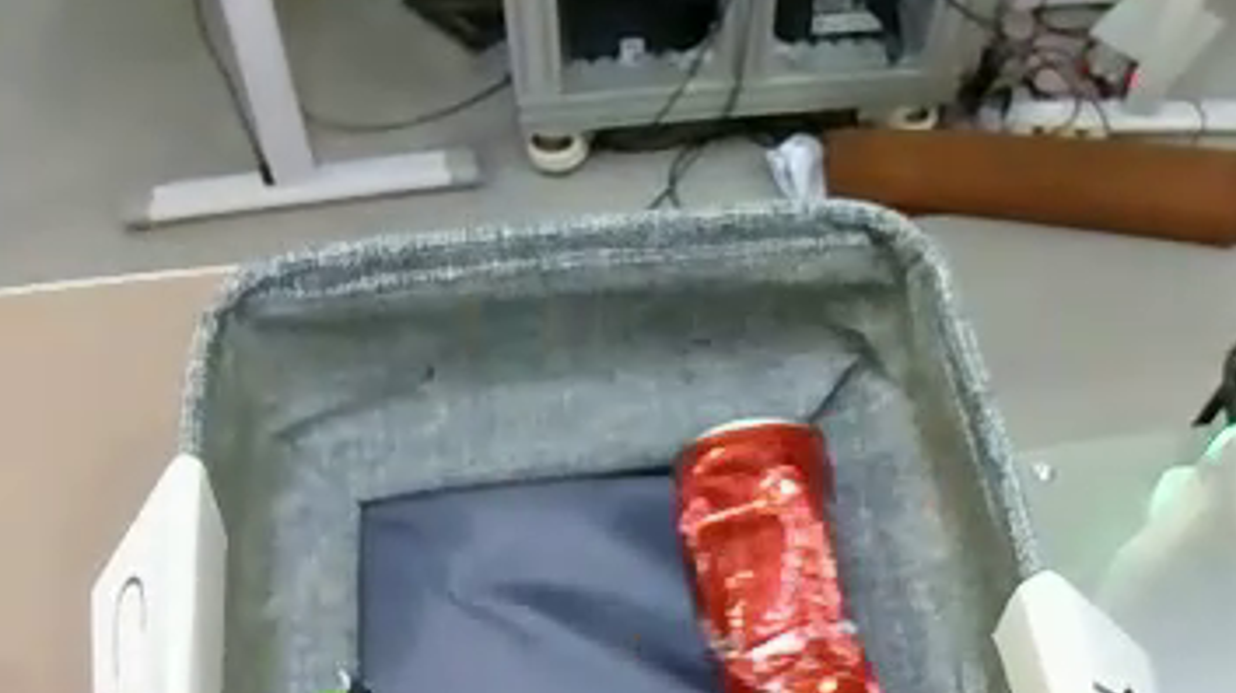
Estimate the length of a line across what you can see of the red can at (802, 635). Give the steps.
Actual span ≈ 4.3 cm
Edges: (712, 651), (857, 626)
Span in the image = √((857 - 712)² + (651 - 626)²) = 147 px
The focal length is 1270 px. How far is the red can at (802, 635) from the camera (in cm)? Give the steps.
Depth = focal length · actual span / span in the image = 1270 · 4.3 / 147 = 37.1 cm
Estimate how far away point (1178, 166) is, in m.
1.61
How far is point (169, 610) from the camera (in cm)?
31.1
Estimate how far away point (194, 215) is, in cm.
169.9
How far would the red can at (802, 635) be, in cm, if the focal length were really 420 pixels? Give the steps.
Depth = focal length · actual span / span in the image = 420 · 4.3 / 147 = 12.3 cm
